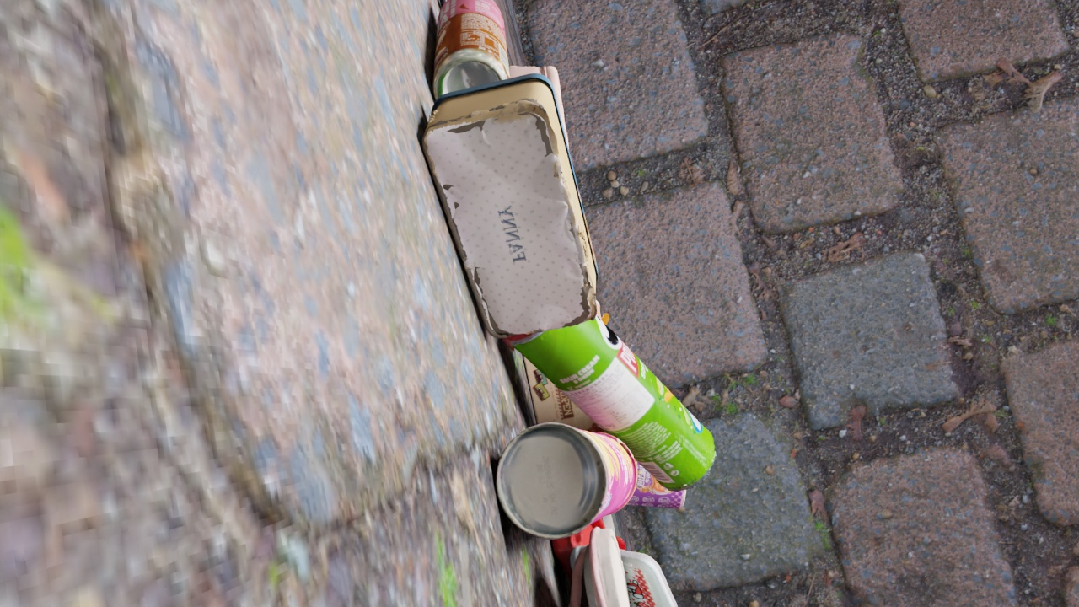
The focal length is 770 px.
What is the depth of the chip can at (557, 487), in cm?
56.3
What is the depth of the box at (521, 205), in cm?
52.5
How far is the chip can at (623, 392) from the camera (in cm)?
67.6
